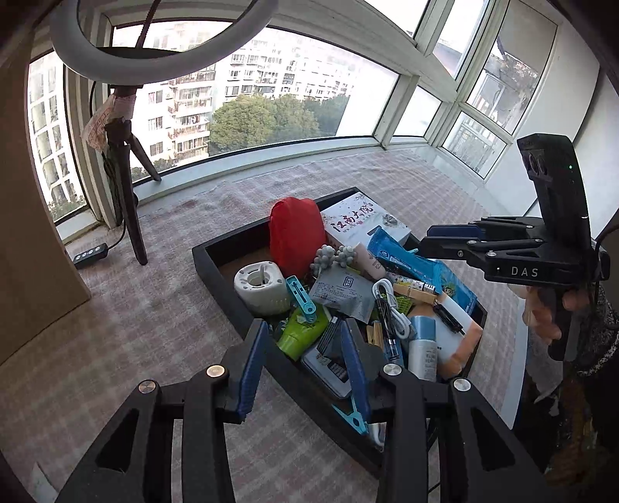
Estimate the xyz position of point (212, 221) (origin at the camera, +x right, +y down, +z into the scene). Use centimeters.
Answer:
(-14.7, -6.5, 35.2)

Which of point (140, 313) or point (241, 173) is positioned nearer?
point (140, 313)

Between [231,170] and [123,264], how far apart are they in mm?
277

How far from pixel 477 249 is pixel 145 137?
46.5 centimetres

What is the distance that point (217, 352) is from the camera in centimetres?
23.6

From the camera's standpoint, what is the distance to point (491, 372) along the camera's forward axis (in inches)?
11.96

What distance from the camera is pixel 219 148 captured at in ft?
1.400

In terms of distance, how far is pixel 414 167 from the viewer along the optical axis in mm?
780

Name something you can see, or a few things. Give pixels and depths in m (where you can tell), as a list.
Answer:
- black container (216, 267)
- white round holder (260, 286)
- wooden clothespin (415, 295): 0.271 m
- blue snack packet (411, 263): 0.306 m

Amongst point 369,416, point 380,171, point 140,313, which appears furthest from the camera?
point 380,171

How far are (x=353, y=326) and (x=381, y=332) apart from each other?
0.141 metres

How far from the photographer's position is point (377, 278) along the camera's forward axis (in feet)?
0.963

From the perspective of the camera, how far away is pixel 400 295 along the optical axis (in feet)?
0.928

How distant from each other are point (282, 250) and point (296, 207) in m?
0.060

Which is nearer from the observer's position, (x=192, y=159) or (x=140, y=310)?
(x=140, y=310)

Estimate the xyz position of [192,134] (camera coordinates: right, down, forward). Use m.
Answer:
(-0.210, -0.236, 0.358)

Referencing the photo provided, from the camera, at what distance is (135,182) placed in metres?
0.322

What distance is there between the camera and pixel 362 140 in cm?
74.2
